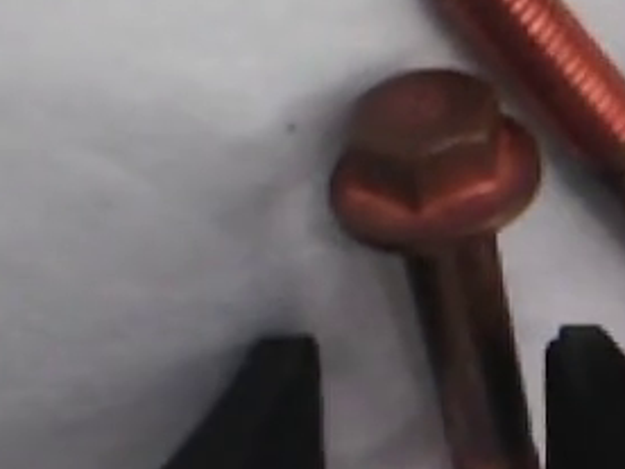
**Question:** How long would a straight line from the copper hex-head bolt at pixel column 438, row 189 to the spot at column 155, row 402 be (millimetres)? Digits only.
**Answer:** 39

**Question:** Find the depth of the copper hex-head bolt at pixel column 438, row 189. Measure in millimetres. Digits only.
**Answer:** 100

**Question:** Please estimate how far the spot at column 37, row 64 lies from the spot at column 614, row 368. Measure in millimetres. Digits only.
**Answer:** 60

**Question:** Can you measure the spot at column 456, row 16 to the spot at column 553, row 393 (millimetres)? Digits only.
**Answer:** 38

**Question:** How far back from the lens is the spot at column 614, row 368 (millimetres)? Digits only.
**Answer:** 107

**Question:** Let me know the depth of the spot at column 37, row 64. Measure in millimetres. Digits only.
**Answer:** 98

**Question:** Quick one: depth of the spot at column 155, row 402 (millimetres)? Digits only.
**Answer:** 119

